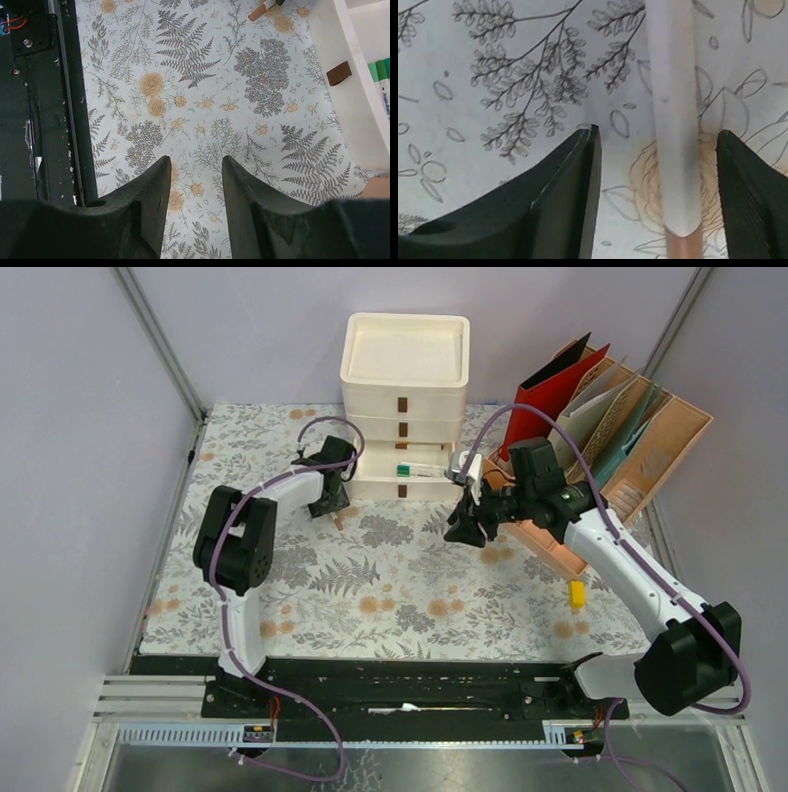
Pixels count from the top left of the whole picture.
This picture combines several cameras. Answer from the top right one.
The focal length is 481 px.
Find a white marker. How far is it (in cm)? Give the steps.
Pixel: (669, 80)
Endpoints: (655, 120), (698, 118)
Apparent size = √((698 − 655)² + (120 − 118)²) = 43 px
Actual size ≈ 1.3 cm
Depth = focal length × actual size / apparent size = 481 × 1.3 / 43 = 14.5 cm
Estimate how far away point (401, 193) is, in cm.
16.1
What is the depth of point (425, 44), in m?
0.146
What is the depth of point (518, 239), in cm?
6.8
